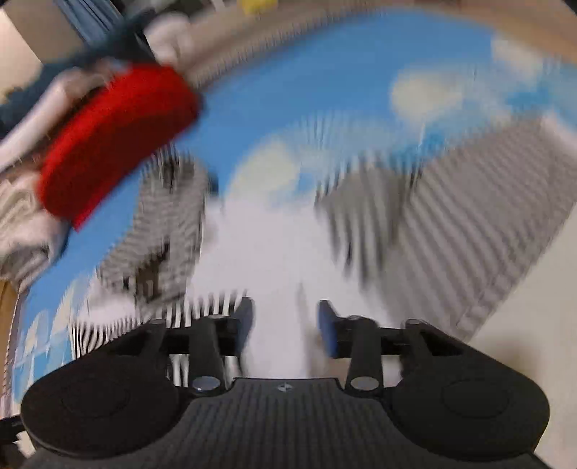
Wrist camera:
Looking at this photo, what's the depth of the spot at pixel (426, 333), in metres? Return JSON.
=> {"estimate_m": 0.080}
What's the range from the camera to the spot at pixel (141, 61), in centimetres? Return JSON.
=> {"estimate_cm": 59.9}
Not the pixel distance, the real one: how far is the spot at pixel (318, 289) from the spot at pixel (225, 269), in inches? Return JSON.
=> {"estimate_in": 4.8}
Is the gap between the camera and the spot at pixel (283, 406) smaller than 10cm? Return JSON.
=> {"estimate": true}
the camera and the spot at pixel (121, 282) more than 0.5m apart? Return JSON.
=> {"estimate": false}
